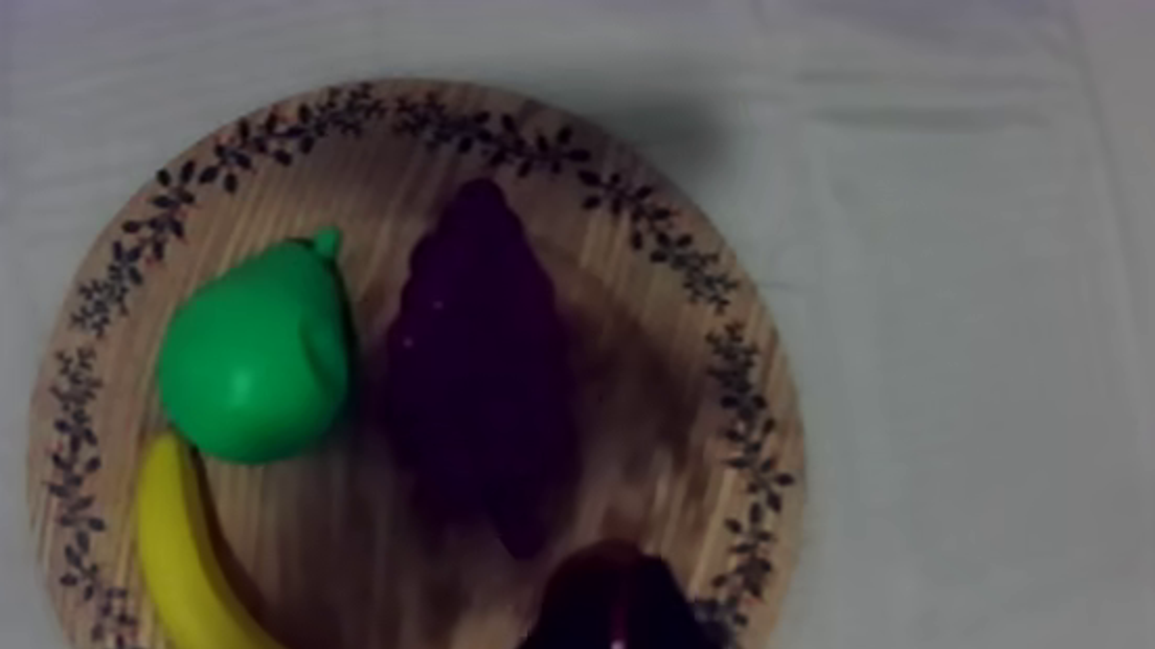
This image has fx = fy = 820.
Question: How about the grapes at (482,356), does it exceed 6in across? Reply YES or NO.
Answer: NO

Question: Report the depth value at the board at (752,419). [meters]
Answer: Approximately 0.318m

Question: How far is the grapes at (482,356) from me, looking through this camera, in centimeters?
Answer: Approximately 25.6cm

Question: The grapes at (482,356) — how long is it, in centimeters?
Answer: Approximately 11.4cm

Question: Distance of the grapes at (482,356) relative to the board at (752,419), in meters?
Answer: Approximately 0.114m

